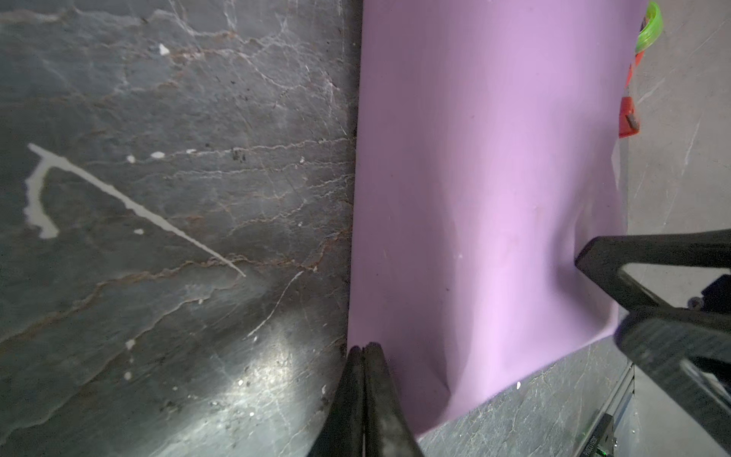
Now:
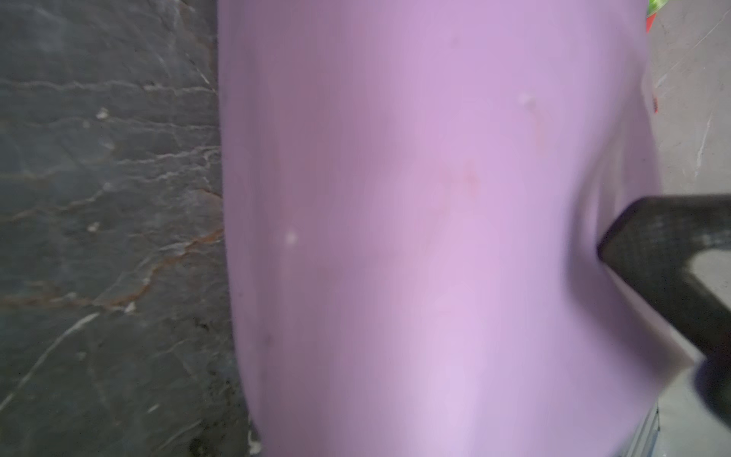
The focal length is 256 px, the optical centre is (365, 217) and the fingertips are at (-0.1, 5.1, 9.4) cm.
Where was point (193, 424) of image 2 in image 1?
[341, 335]
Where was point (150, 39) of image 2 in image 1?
[320, 112]
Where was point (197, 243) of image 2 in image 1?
[342, 232]
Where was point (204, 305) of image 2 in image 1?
[345, 269]
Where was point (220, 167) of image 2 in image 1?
[352, 187]
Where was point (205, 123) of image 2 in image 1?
[345, 160]
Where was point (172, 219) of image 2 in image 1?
[331, 219]
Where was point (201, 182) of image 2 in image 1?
[343, 196]
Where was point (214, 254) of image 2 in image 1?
[350, 239]
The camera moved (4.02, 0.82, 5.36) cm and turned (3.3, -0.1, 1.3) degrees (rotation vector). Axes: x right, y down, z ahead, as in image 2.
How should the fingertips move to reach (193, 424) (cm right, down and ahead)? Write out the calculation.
Match in image 1: (341, 335)
Lens distortion: small
With the camera's turn undone = (341, 335) rotated by (-3.3, 0.1, -1.3) degrees = (344, 354)
Disparity in x = 344 - 193 = 151 px
Pixels from centre = 344 - 365 = -21 px
Depth = (focal length × move right - pixels from centre × move ahead) / disparity = (256 × 4.02 - (-21) × 5.36) / 151 = (1029.12 - (-112.56)) / 151 = 1141.68 / 151 = 7.6 cm
Right of the camera ≈ -5.1 cm
Down from the camera ≈ 5.7 cm
From the fingertips = (right, down, depth) - fingertips = (-5.1, 5.7, 7.6) - (-0.1, 5.1, 9.4) = (-5.0, 0.6, -1.8) cm
Between the fingers? no
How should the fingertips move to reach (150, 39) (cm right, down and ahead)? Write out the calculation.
Match in image 1: (320, 112)
Lens distortion: small
With the camera's turn undone = (320, 112) rotated by (-3.3, 0.1, -1.3) degrees = (319, 130)
Disparity in x = 319 - 150 = 169 px
Pixels from centre = 319 - 365 = -46 px
Depth = (focal length × move right - pixels from centre × move ahead) / disparity = (256 × 4.02 - (-46) × 5.36) / 169 = (1029.12 - (-246.56)) / 169 = 1275.68 / 169 = 7.5 cm
Right of the camera ≈ -6.3 cm
Down from the camera ≈ -4.9 cm
From the fingertips = (right, down, depth) - fingertips = (-6.3, -4.9, 7.5) - (-0.1, 5.1, 9.4) = (-6.2, -10.0, -1.9) cm
Between the fingers? no
